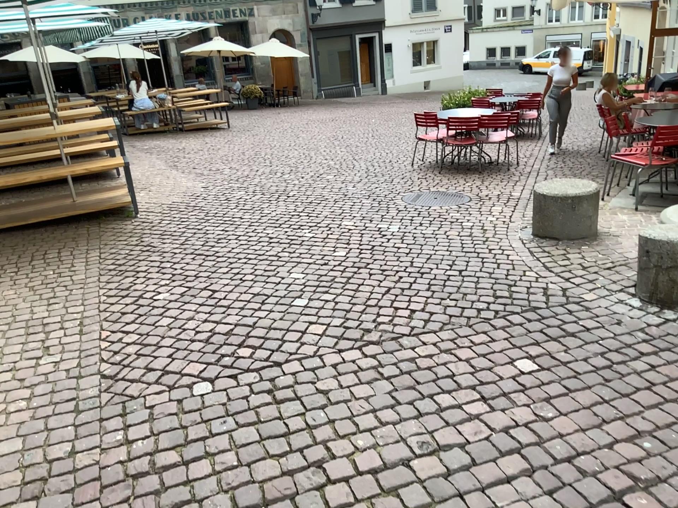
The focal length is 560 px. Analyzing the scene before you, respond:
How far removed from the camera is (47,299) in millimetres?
3816

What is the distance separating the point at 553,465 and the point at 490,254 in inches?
95.0

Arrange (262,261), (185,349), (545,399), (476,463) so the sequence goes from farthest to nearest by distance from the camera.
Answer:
(262,261) → (185,349) → (545,399) → (476,463)

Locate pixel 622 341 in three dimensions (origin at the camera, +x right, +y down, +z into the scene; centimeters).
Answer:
(148, 44, 286)

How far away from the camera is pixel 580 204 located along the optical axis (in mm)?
4387

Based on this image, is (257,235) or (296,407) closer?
(296,407)

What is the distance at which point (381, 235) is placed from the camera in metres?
4.84

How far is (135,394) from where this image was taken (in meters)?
2.63

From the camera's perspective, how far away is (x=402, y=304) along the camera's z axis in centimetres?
344

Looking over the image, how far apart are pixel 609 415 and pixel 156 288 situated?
287cm

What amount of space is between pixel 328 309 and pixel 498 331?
3.26 ft

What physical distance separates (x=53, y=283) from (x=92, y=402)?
1.85m

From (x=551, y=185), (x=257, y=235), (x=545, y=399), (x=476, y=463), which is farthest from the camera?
(x=257, y=235)

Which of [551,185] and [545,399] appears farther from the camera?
[551,185]

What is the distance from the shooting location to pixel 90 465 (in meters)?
2.19

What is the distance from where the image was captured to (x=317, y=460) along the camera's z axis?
2121 mm

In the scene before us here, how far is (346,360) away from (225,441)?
0.79 m

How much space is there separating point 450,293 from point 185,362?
168 centimetres

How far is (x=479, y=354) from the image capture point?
2807 millimetres

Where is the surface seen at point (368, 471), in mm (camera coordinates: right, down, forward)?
(128, 791, 2047)

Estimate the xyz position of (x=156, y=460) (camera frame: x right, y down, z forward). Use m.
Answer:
(-0.69, 0.80, 2.18)

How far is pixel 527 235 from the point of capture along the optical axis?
4.68 meters

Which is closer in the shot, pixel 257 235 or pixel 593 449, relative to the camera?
pixel 593 449
